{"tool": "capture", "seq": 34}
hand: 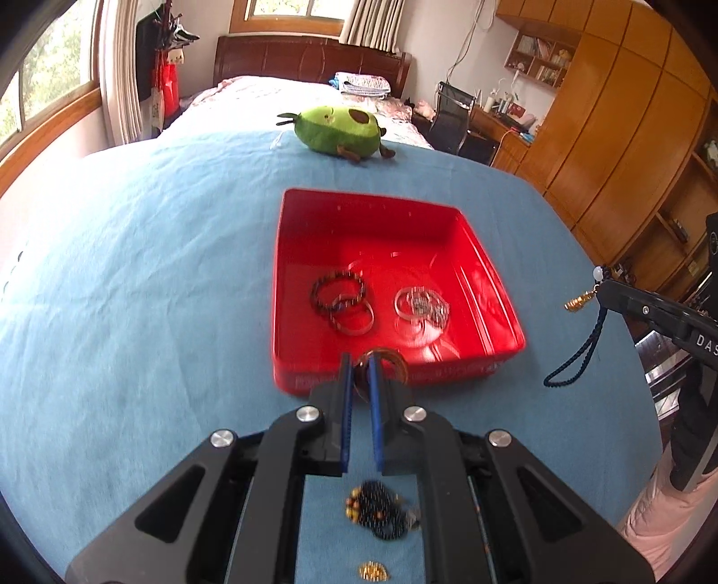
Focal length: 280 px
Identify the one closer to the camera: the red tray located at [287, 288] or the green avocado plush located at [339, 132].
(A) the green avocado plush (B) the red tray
B

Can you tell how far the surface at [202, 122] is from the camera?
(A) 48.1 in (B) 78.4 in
A

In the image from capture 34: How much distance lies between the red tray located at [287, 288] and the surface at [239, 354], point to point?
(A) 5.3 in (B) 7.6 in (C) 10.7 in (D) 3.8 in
D

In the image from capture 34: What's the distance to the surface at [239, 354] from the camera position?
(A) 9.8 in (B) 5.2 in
A

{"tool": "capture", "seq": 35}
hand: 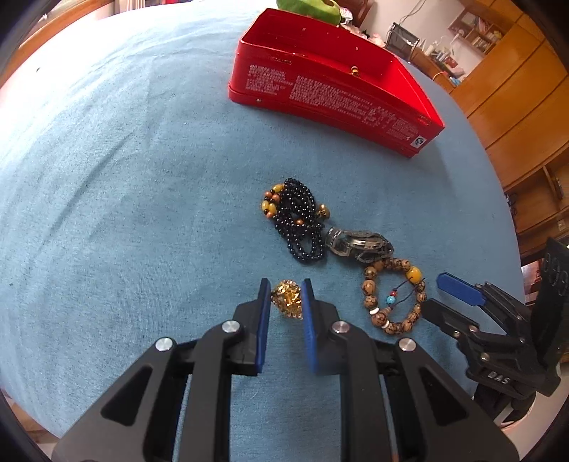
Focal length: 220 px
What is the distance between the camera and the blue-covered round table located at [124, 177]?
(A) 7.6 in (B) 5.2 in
B

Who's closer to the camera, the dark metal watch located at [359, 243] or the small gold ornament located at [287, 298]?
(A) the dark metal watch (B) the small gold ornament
B

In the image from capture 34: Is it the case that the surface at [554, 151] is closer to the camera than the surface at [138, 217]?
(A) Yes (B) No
B

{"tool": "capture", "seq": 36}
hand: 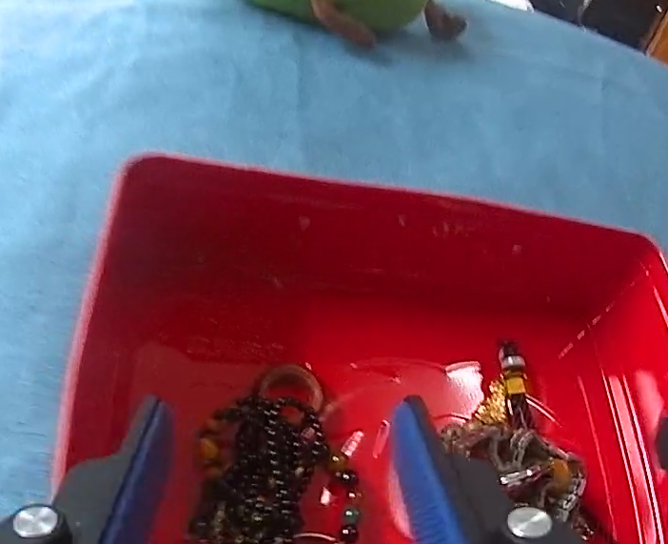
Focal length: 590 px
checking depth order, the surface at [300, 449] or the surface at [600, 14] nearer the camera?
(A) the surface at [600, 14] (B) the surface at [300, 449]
B

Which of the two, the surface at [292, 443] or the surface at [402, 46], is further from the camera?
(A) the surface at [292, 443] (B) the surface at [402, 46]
B

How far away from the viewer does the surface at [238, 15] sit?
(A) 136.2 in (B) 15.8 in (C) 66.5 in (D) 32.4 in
B

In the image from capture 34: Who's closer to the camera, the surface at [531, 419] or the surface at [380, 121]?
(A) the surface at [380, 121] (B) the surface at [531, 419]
B

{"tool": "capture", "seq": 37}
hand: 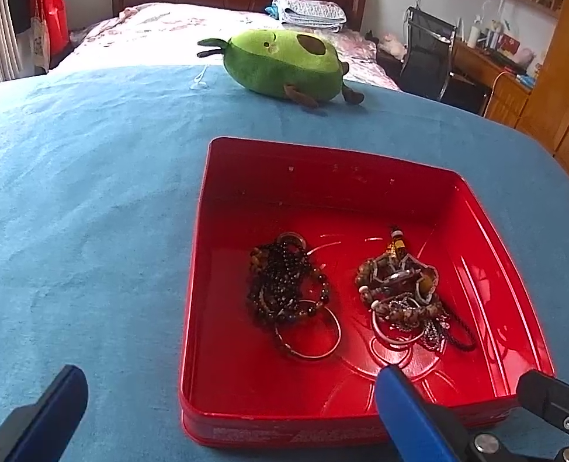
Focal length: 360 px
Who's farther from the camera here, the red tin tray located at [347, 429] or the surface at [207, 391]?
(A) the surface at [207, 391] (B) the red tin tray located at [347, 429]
A

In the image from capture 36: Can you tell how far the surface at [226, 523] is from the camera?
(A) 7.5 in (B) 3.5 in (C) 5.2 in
A

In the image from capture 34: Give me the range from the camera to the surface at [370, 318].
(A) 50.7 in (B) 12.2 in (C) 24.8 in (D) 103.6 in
B

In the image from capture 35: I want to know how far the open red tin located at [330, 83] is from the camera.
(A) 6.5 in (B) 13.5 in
A

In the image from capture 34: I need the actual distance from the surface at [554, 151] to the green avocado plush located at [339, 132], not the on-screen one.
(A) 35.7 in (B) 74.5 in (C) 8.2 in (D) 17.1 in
B

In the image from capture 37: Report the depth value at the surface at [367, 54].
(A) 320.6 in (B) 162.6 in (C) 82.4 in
C

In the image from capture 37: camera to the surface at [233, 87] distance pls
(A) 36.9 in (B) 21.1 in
B

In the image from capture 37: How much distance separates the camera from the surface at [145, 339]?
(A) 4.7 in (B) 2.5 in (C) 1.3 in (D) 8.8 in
D

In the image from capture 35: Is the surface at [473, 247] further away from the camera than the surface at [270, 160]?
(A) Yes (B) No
A

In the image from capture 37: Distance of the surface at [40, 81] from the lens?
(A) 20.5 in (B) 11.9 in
A

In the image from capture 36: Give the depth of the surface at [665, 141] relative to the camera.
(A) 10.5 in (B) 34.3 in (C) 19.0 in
C

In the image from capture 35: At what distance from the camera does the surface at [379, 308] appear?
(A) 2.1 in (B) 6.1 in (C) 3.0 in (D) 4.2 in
B

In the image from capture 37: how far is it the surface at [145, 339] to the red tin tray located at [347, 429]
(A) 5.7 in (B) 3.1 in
A

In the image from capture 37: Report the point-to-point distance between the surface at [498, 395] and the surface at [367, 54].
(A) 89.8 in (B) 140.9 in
A

